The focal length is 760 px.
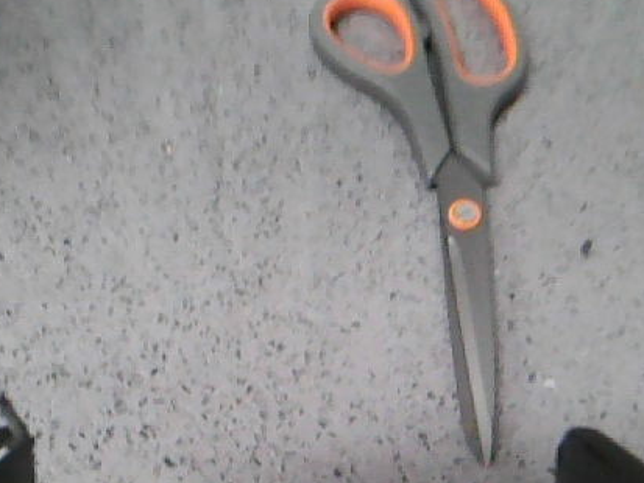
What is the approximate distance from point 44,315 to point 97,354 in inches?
0.87

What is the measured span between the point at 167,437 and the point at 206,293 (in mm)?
47

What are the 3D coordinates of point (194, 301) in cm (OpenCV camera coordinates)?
(-4.1, 1.9, 24.2)

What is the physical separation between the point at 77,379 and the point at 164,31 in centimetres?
14.1

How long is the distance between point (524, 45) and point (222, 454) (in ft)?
0.602

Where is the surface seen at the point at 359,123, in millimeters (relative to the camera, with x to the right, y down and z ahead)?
(14, -43, 280)

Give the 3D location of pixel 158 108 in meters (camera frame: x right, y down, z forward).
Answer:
(-0.059, -0.048, 0.279)

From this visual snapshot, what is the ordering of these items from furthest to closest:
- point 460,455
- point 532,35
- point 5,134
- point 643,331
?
1. point 532,35
2. point 5,134
3. point 643,331
4. point 460,455

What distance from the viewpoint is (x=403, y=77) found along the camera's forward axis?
0.279 m

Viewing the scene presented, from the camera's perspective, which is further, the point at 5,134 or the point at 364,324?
the point at 5,134

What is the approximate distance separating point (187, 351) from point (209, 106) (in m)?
0.095

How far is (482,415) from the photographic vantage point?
0.222 m

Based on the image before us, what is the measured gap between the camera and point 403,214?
0.858 feet

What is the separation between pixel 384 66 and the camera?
29.4 cm

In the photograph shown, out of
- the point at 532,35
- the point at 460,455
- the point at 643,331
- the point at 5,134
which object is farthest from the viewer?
the point at 532,35

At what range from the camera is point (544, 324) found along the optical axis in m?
0.244

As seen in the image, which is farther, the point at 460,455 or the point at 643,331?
the point at 643,331

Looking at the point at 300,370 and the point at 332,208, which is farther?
the point at 332,208

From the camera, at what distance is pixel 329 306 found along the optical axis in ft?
0.798

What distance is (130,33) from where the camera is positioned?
296mm

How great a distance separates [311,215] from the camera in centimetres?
26.0

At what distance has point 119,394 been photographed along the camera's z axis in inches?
8.90

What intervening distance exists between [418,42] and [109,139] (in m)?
0.118
